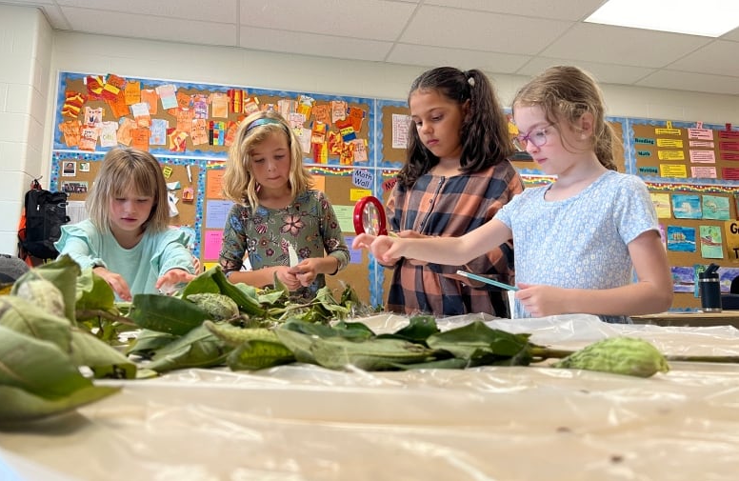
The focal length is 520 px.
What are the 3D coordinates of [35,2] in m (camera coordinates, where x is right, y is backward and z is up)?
(-1.57, -2.42, 1.12)

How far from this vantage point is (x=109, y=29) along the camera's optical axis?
8.70ft

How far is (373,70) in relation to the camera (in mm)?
3079

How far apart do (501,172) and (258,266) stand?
71 cm

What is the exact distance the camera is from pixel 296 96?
2.95m

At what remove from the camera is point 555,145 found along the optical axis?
3.19 ft

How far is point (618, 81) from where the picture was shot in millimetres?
3381

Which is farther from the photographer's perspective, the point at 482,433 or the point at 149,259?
the point at 149,259

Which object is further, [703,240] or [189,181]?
[703,240]

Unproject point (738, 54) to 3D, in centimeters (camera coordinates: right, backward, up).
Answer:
(216, -303, 109)

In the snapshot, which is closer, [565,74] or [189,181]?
[565,74]

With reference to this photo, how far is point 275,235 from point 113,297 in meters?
1.07

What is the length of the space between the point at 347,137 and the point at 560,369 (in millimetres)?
2750

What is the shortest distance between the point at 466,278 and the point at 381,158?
2.01 metres

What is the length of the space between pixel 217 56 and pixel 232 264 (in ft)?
6.02

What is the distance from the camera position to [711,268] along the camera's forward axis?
2390 millimetres

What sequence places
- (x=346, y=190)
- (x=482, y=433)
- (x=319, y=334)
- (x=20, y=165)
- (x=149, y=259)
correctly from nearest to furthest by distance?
(x=482, y=433) < (x=319, y=334) < (x=149, y=259) < (x=20, y=165) < (x=346, y=190)

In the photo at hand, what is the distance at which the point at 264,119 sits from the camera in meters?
1.51

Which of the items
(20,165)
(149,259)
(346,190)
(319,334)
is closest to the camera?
(319,334)

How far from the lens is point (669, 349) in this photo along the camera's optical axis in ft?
1.70

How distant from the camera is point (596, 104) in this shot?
39.6 inches

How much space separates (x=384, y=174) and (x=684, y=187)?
2056 mm

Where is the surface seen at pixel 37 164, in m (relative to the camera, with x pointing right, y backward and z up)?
(-1.63, -2.53, 0.37)
